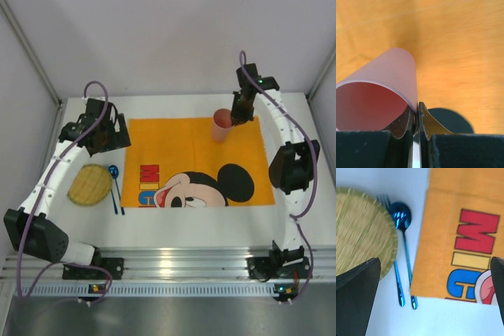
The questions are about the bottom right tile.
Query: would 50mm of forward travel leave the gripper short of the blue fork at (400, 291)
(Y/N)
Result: Y.
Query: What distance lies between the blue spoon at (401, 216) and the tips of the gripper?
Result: The straight-line distance between the gripper tips and the blue spoon at (401, 216) is 186mm.
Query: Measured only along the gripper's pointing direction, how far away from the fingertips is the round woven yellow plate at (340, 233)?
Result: The approach depth from the fingertips to the round woven yellow plate at (340, 233) is about 134mm.
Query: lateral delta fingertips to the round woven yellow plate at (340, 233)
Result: Compared with the fingertips, the round woven yellow plate at (340, 233) sits off to the side by 163mm to the left.
